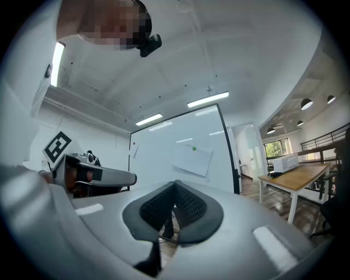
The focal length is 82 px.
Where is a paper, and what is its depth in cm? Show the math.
Location: (193, 160)
Edges: (188, 172), (194, 146)
Apparent size = √((194 − 188)² + (172 − 146)²) = 27 px
Real size ≈ 21.4 cm
Distance from the camera = focal length × real size / apparent size = 82 × 21.4 / 27 = 65.0 cm
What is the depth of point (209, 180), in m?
0.549
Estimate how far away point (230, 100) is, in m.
3.083
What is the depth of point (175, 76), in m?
2.215
